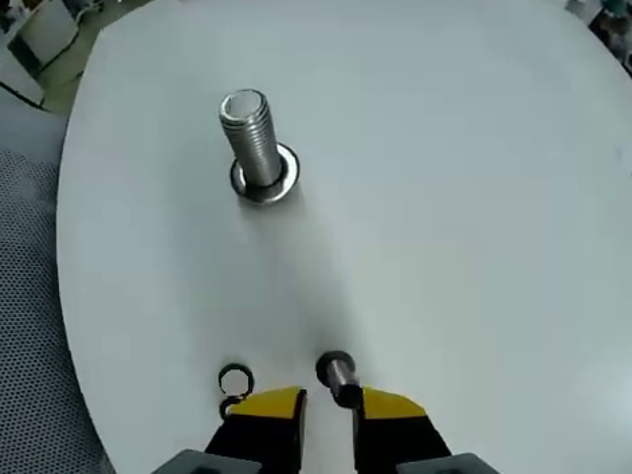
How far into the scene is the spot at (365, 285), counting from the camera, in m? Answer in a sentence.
Seen from the camera, the spot at (365, 285) lies at a depth of 0.143 m.
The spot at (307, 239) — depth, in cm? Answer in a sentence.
Along the camera's viewing axis, the spot at (307, 239) is 14.9 cm out.
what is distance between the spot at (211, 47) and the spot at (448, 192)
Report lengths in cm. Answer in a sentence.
The spot at (211, 47) and the spot at (448, 192) are 22.6 cm apart.
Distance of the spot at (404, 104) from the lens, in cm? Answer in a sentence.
The camera is separated from the spot at (404, 104) by 17.9 cm.
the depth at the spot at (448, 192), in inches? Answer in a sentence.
The spot at (448, 192) sits 6.3 in from the camera.
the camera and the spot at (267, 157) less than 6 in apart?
yep
